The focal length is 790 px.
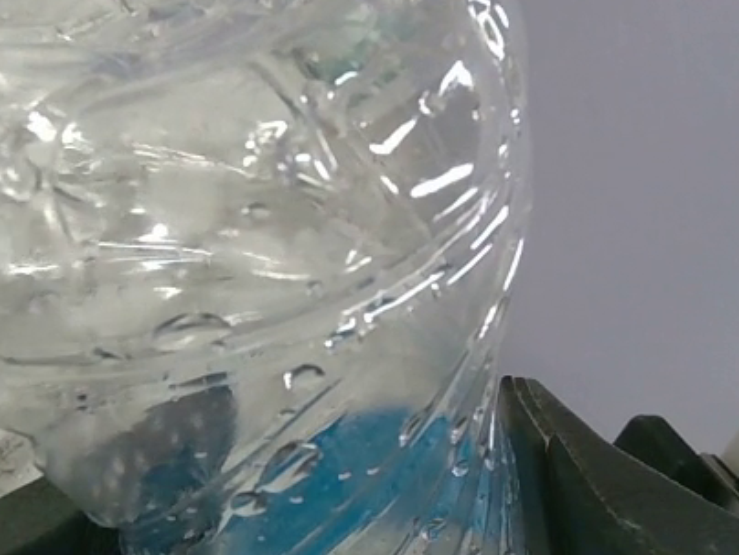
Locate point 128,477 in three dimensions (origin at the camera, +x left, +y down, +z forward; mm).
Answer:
(28, 23, 92)

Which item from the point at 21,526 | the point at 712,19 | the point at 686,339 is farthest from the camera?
the point at 686,339

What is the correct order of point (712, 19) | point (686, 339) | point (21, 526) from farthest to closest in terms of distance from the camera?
point (686, 339), point (712, 19), point (21, 526)

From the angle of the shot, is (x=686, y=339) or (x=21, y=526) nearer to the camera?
(x=21, y=526)

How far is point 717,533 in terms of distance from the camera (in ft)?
0.24

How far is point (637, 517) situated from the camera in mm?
80

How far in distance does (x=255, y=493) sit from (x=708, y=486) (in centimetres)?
17.1

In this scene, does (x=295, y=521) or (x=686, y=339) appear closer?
(x=295, y=521)

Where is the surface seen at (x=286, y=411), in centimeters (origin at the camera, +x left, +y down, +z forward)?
(1.0, 1.6, 9.3)

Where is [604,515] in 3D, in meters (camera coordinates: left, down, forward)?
(-0.025, 0.025, 0.081)

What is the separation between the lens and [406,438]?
100mm

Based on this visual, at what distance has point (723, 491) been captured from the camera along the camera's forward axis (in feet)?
0.71

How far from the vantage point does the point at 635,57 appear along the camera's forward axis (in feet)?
2.36

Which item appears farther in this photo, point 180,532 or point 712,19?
point 712,19

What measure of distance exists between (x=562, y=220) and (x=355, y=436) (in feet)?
2.31

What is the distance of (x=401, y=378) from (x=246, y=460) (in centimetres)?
2.2

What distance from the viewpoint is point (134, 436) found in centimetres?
9.0

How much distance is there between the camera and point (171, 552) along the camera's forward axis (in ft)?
0.30

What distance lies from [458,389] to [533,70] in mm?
699

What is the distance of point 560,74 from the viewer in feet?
2.45

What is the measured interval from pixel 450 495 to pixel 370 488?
0.046 ft

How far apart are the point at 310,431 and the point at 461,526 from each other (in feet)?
0.10

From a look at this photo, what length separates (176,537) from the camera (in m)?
0.09
